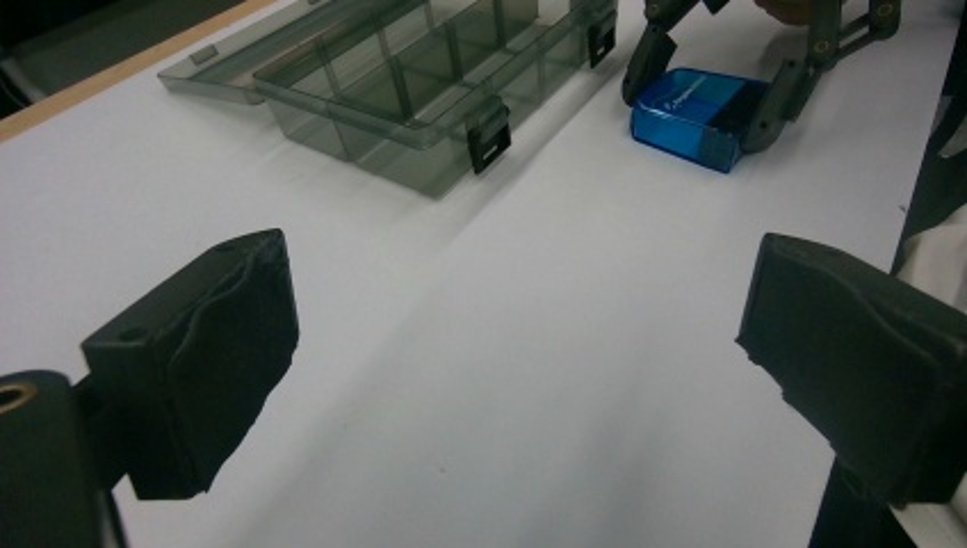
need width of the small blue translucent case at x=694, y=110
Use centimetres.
5.6cm.
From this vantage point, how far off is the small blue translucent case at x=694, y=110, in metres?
0.245m.
